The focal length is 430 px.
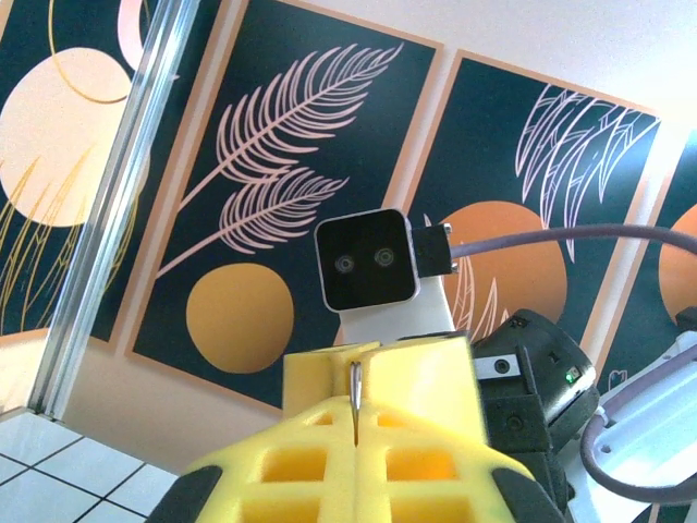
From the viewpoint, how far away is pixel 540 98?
25.34 inches

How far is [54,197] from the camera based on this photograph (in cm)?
59.4

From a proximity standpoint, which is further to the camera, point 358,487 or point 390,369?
point 390,369

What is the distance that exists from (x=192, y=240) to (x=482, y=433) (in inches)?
25.79

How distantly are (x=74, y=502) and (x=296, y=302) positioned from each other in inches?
14.63

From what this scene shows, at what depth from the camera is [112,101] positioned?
2.085ft

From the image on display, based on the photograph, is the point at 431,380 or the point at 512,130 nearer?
the point at 431,380

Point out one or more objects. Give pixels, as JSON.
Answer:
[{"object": "keyring", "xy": [355, 398]}]

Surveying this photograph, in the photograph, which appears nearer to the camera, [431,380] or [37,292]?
[431,380]

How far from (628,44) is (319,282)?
585 millimetres

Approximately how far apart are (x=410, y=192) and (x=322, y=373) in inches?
22.96

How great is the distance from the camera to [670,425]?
0.265 metres

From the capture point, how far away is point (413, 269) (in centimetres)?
18.6

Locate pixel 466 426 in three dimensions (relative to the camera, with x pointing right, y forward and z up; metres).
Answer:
(0.030, 0.105, -0.040)

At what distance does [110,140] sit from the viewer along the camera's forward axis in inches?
25.92

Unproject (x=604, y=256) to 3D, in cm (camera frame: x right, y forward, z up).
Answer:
(38.8, 64.1, 1.1)

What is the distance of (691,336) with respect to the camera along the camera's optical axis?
1.032 feet

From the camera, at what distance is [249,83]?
2.233ft
